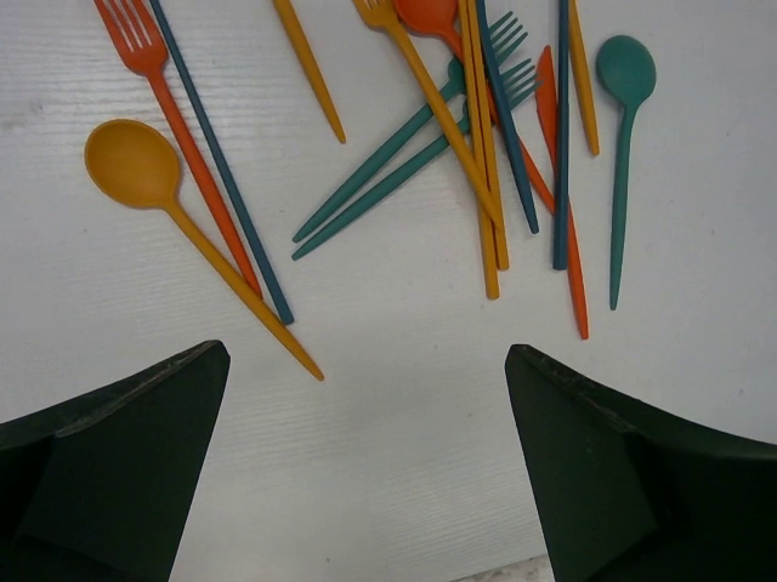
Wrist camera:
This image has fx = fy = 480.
**Question:** How far is the red-orange fork at (146, 49) displaced sideways from the gripper fingers in centimeters? Reply in plain English.
**Answer:** 11.4 centimeters left, more or less.

**Question:** Say how far the tool tip is from the teal spoon at (627, 73). Report lengths in centimeters. Reply in plain English.
**Answer:** 26.7 centimeters away.

**Question:** Please find the distance between the orange spoon at (134, 164) and the gripper's fingertips. Report lengths in centimeters. Reply in plain English.
**Answer:** Distance is 17.1 centimeters.

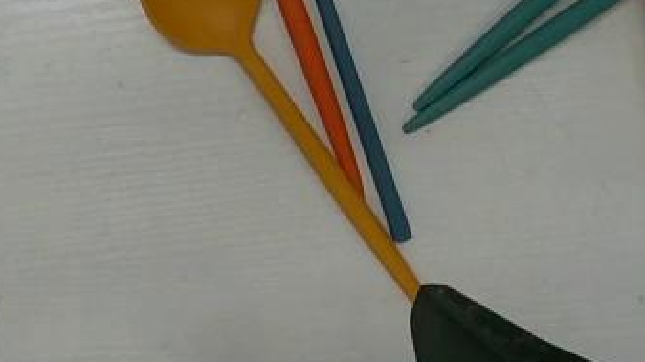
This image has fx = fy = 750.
**Question:** How far is the orange spoon at (282, 106) displaced sideways from the gripper fingers in centimeters? Reply in plain English.
**Answer:** 2.5 centimeters right, more or less.

